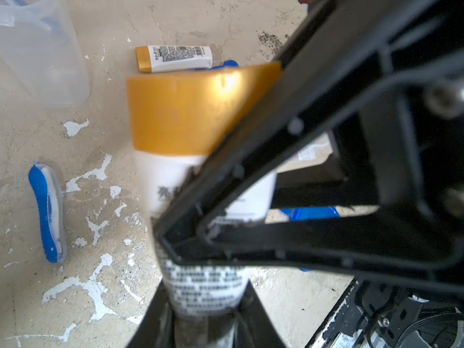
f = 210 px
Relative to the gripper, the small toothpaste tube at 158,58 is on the left.
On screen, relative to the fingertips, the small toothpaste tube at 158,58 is higher.
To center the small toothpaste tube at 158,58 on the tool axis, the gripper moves 6.8 cm left and 6.7 cm up.
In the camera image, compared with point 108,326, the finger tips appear higher.
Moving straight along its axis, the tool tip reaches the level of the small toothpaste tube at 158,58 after 28.4 cm.
